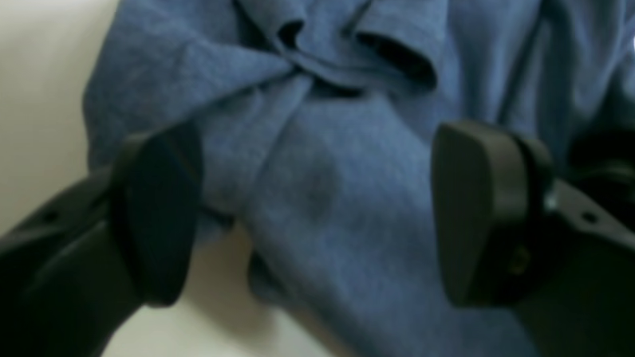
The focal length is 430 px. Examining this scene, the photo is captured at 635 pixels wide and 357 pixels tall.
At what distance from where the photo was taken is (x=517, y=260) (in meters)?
0.081

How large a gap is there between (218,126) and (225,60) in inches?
1.12

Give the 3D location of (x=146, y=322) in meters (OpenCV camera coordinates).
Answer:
(-0.067, 0.056, 0.171)

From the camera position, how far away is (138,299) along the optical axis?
90 millimetres

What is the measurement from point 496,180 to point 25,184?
181 millimetres

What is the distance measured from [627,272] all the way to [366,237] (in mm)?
106

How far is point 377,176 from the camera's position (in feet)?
0.559

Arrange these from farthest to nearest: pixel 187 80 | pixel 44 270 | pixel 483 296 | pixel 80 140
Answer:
pixel 80 140 > pixel 187 80 > pixel 483 296 > pixel 44 270

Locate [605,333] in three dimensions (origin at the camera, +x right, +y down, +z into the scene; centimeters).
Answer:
(4.5, 2.4, 6.6)

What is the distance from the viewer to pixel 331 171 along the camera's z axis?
16.4 centimetres

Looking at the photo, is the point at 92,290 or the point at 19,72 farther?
the point at 19,72

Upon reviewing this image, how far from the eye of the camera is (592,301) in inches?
2.70

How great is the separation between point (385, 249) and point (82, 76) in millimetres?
156

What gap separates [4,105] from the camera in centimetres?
18.7

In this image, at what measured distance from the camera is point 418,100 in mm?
221

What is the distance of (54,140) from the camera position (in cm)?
18.6

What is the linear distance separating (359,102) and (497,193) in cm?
12.3

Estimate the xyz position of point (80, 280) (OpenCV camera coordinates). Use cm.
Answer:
(-3.9, 1.7, 7.3)

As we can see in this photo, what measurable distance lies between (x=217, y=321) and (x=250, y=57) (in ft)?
0.353

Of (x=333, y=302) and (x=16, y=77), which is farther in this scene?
(x=16, y=77)

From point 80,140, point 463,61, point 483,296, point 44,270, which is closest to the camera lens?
point 44,270

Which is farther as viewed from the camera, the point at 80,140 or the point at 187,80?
the point at 80,140

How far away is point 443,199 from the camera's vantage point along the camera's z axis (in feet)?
0.320
